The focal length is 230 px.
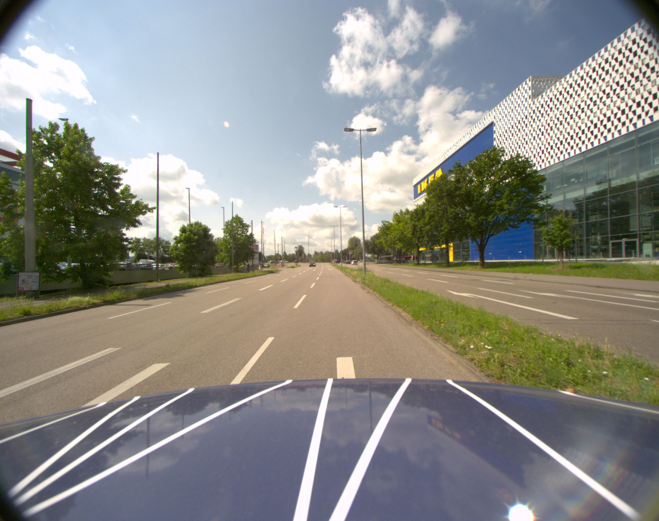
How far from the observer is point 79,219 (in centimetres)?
1433

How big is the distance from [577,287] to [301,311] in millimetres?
16021

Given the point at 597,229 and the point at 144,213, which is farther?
the point at 597,229

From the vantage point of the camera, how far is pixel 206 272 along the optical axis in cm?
2764

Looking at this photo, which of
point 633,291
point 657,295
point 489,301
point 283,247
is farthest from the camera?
point 283,247

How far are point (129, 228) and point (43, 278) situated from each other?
18.7 feet

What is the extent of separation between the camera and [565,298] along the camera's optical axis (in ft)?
29.5

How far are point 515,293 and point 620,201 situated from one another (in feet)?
160

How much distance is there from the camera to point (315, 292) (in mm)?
12568

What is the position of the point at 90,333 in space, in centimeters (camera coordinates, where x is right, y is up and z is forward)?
(-639, -187, 614)

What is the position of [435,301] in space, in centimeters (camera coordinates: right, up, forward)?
(334, -123, 738)

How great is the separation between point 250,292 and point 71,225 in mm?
11886

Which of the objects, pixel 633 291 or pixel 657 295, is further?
pixel 633 291

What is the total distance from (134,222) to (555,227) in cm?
3350

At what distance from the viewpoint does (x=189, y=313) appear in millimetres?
8354

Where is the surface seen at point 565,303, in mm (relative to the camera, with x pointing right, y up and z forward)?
(8104, -1386, 7990)

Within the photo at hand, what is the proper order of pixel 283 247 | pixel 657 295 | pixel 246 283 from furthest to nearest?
pixel 283 247, pixel 246 283, pixel 657 295

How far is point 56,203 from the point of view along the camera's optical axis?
13424 millimetres

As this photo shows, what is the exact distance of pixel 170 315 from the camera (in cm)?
813

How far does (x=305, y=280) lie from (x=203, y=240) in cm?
1534

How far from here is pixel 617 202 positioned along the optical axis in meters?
37.6

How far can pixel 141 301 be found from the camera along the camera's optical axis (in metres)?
11.5
